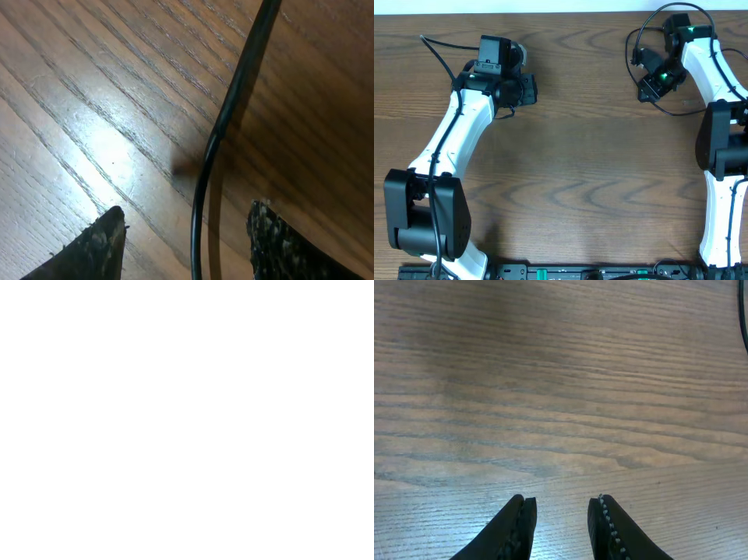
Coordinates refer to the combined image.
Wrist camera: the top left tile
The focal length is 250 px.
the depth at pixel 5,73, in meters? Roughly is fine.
Looks like 0.12 m.
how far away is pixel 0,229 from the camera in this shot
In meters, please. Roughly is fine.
Its depth is about 0.15 m.
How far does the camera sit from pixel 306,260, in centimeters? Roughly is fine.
About 6 cm.
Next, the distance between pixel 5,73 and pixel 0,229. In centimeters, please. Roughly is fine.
Estimated: 10 cm.
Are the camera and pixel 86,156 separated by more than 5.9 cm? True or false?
true
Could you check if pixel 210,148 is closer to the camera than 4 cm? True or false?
false
